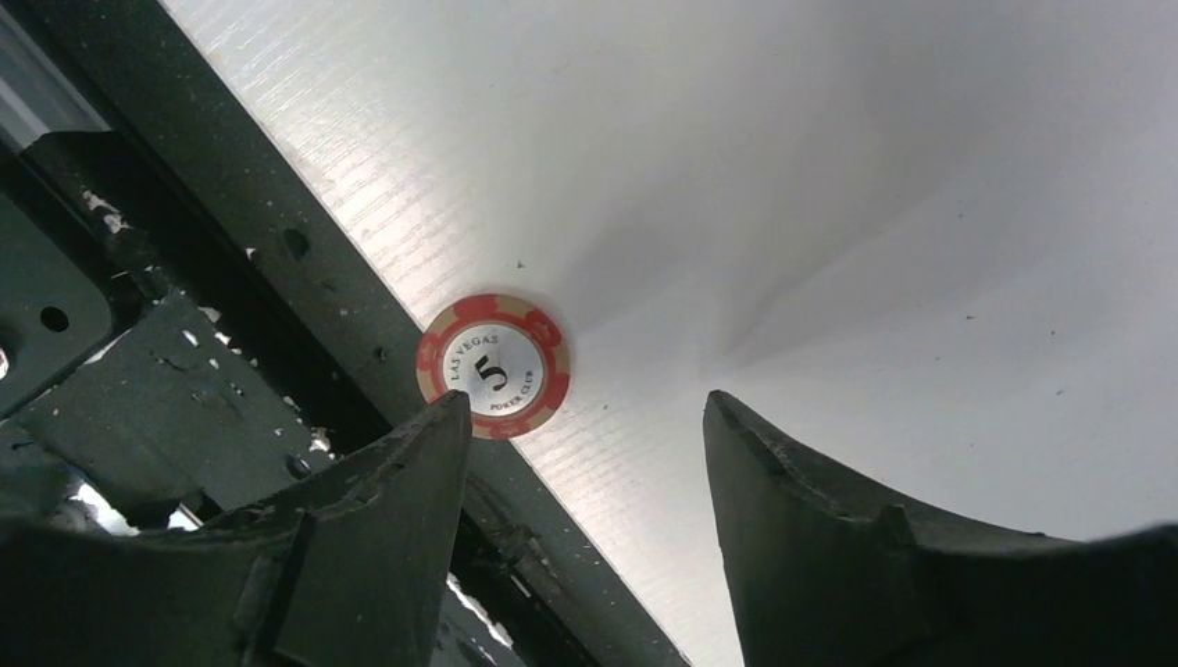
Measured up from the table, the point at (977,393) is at 0.0 centimetres.
